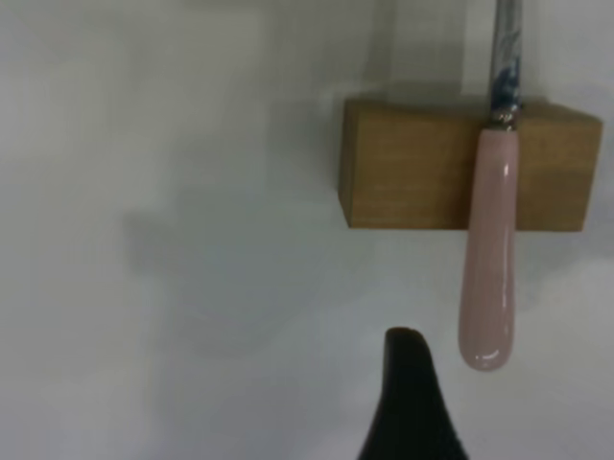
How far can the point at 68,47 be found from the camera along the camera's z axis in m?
0.154

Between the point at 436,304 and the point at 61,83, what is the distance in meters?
0.126

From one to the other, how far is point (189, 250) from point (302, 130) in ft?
0.160

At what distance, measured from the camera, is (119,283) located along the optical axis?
0.176 metres

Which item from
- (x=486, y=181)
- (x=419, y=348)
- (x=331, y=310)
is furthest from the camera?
(x=331, y=310)

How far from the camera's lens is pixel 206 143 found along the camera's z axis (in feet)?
0.539

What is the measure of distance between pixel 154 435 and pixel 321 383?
0.188 ft

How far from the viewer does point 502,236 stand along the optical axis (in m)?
0.139

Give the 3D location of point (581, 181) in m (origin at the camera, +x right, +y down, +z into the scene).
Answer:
(0.066, -0.014, 0.147)

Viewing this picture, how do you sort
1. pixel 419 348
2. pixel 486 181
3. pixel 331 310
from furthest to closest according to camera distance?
pixel 331 310 > pixel 486 181 > pixel 419 348

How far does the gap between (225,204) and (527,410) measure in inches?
4.95

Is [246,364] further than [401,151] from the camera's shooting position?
Yes

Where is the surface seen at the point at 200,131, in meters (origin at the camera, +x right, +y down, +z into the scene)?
(-0.031, -0.029, 0.163)

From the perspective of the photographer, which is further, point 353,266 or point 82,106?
point 353,266

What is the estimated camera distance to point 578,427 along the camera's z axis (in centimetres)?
20.9

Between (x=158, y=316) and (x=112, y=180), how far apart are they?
0.044 m

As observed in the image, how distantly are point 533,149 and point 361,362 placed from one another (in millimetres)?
88

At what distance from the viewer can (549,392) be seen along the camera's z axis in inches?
7.99

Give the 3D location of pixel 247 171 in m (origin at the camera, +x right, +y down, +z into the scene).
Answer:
(-0.019, -0.019, 0.168)

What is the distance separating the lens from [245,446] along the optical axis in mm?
199

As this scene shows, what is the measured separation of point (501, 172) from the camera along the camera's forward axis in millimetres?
138

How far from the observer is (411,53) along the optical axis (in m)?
0.161
